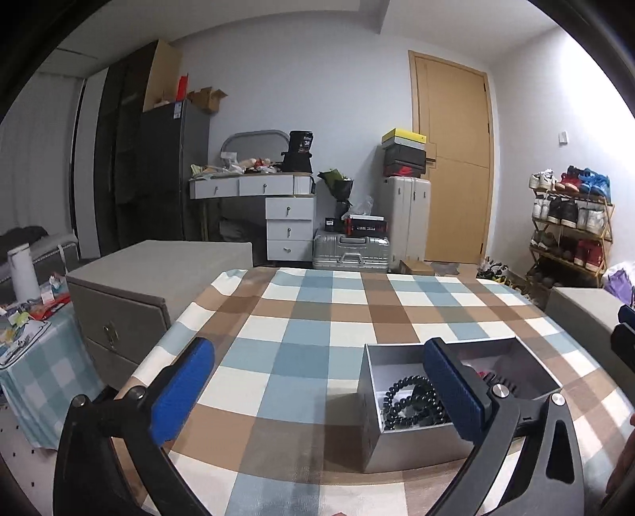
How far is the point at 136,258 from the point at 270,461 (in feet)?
1.854

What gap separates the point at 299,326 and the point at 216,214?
6.519 feet

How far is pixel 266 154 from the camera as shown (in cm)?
186.9

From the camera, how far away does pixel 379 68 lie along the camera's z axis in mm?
1607

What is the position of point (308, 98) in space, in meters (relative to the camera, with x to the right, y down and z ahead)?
(-0.086, -1.510, 1.749)

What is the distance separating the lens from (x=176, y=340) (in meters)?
0.282

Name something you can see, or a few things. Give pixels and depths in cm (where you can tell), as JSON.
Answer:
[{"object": "black bead bracelet", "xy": [409, 401]}, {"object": "grey jewelry box", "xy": [401, 445], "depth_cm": 12.1}, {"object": "table", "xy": [302, 349], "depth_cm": 29.5}]

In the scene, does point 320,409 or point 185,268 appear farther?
point 185,268

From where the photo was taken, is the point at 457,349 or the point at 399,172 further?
the point at 399,172

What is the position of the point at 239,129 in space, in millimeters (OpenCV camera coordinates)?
(-711, -1283, 1856)

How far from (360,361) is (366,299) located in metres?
0.175

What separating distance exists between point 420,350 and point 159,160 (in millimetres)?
2112

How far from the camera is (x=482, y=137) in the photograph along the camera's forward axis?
173.1 cm

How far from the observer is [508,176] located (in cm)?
166.5

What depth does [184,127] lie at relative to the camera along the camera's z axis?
1.444 meters

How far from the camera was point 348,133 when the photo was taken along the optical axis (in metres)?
1.845

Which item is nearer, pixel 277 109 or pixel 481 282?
pixel 481 282

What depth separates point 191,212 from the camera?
174.3cm
